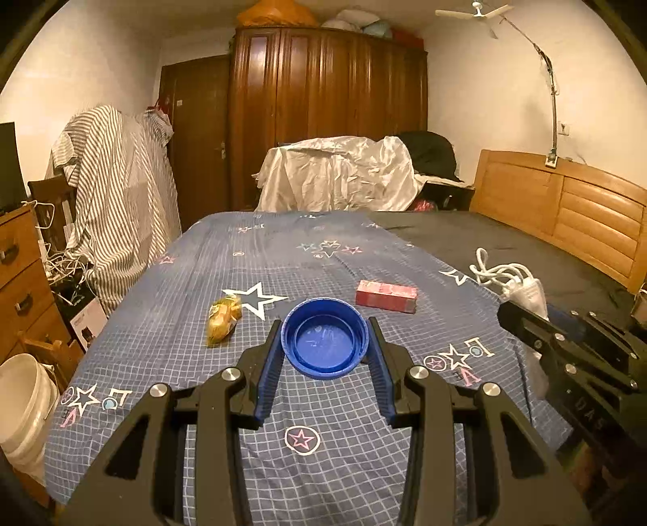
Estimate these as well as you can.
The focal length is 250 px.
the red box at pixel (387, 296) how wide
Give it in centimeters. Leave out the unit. 5.5
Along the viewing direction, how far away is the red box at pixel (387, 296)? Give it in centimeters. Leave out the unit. 49.0
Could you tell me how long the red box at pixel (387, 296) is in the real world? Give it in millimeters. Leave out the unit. 124
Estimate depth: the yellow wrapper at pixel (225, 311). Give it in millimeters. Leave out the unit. 392
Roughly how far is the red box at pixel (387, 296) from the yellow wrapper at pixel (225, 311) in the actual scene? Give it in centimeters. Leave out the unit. 31.0
